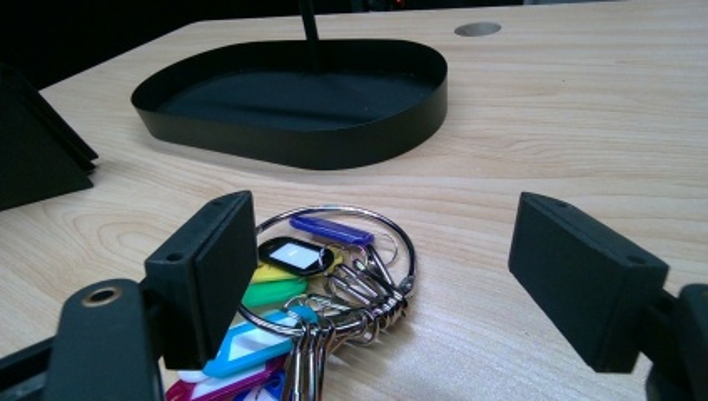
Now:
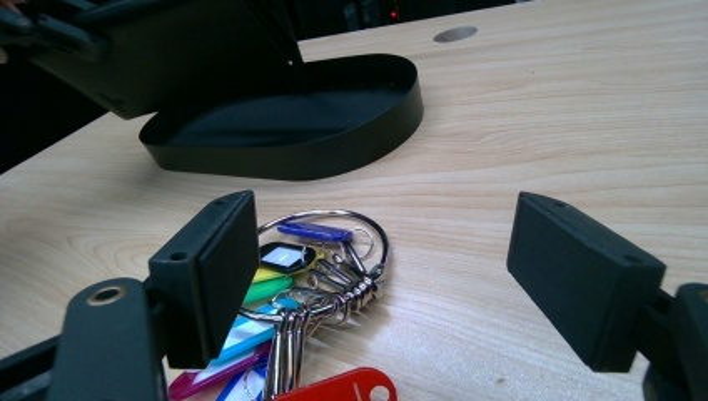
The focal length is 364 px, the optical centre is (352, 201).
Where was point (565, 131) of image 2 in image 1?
[602, 148]
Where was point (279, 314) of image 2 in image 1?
[299, 328]
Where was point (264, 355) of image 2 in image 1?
[277, 371]
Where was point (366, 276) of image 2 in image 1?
[395, 290]
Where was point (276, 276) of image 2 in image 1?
[287, 278]
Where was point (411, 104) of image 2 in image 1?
[439, 99]
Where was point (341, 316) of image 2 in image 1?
[370, 335]
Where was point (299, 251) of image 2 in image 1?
[316, 252]
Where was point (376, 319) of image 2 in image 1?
[401, 339]
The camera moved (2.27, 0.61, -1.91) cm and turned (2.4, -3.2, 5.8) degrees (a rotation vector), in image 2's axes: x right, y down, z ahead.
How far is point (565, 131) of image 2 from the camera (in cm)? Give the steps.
In image 1: (602, 148)
Lens distortion: small
With the camera's turn undone = (602, 148) rotated by (-2.4, 3.2, -5.8) degrees = (625, 135)
Shift in x = 625 - 565 = 60 px
Pixels from centre = 625 - 352 = 273 px
Depth = (focal length * move right - pixels from centre * move ahead) / shift = (364 * 2.27 - 273 * (-1.91)) / 60 = (826.28 - (-521.43)) / 60 = 1347.71 / 60 = 22.5 cm
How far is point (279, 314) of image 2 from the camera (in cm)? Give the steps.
In image 1: (299, 328)
Lens distortion: small
With the camera's turn undone = (299, 328) rotated by (-2.4, 3.2, -5.8) degrees = (333, 348)
Shift in x = 333 - 279 = 54 px
Pixels from centre = 333 - 352 = -19 px
Depth = (focal length * move right - pixels from centre * move ahead) / shift = (364 * 2.27 - (-19) * (-1.91)) / 54 = (826.28 - 36.29) / 54 = 789.99 / 54 = 14.6 cm
